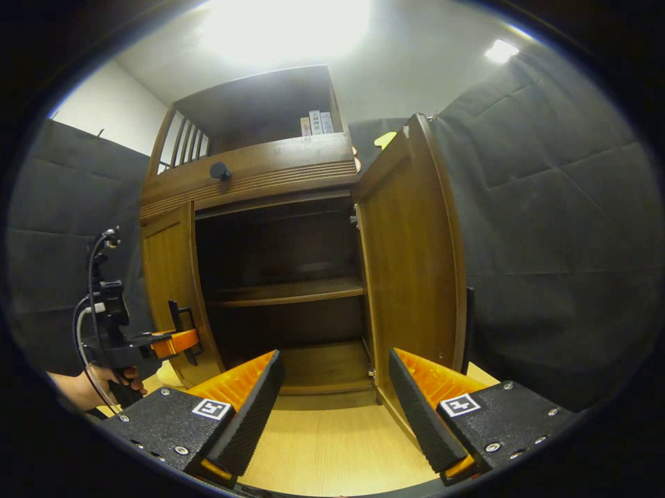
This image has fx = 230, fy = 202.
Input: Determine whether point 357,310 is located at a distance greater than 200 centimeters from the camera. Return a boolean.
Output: false
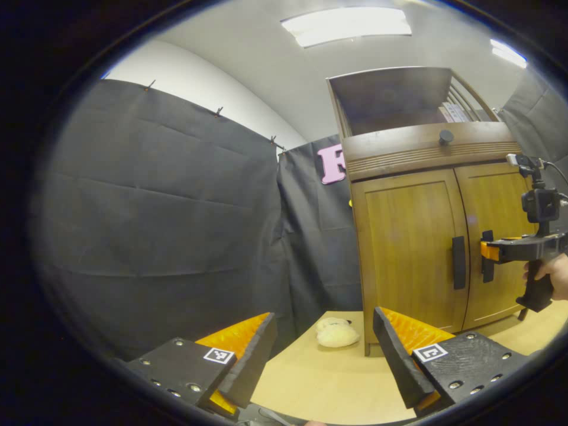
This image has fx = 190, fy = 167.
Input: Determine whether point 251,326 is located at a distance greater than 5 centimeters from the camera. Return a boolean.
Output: true
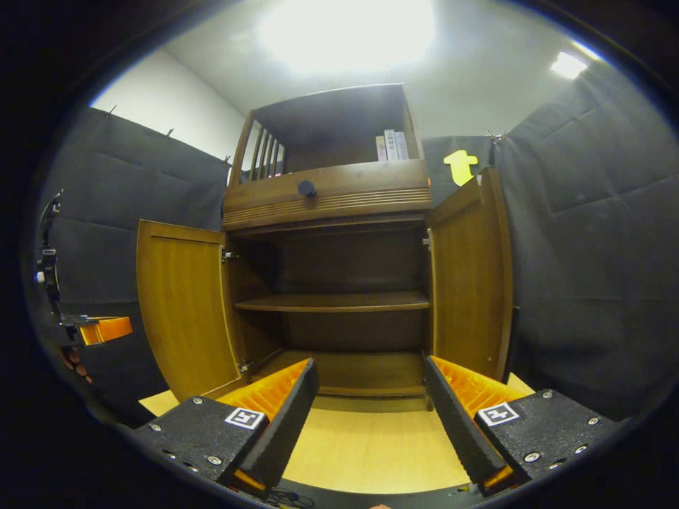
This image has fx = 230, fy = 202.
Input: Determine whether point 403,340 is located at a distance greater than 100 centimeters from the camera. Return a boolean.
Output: false
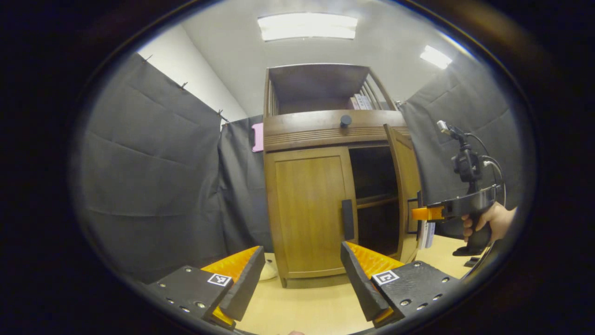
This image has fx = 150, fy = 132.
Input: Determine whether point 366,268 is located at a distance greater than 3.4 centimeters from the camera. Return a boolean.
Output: true
